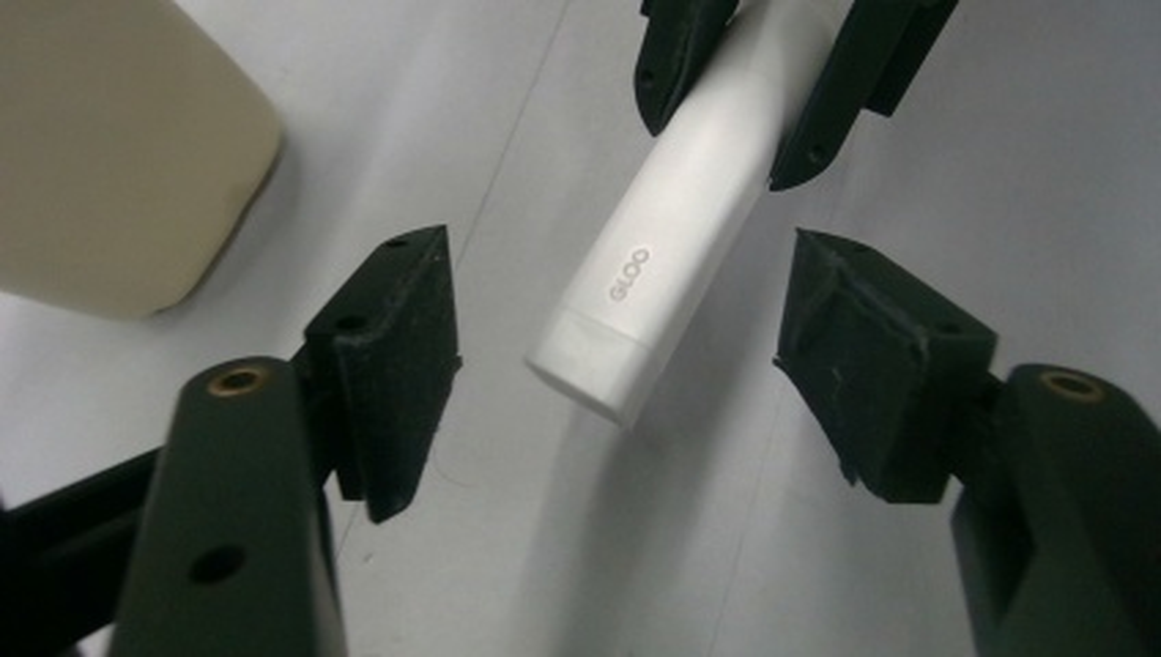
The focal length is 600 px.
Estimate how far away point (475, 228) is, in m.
0.168
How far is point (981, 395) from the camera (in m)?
0.077
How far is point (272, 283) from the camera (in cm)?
17.5
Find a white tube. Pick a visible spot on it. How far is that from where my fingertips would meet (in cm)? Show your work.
Where the fingertips would meet: at (606, 302), depth ~ 10.8 cm
White tube: at (614, 329), depth ~ 9.9 cm
Forward = object depth - fingertip depth = 9.9 - 10.8 = -0.9 cm
Right of the fingertips ~ 0.1 cm
Down from the fingertips ~ 0.5 cm
Total distance = sqrt(forward**2 + right**2 + down**2) = sqrt((-0.9)**2 + 0.1**2 + 0.5**2) = 1.0 cm
